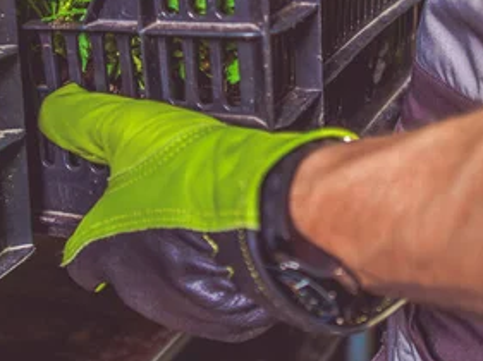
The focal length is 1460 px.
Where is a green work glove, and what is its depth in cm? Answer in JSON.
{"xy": [188, 215], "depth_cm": 86.6}
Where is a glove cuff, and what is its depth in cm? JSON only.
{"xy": [306, 263], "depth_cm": 82.6}
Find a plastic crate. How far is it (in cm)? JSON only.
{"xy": [263, 30], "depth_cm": 103.2}
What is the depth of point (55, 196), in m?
1.098
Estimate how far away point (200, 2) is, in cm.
106.0
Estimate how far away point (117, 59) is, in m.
1.098
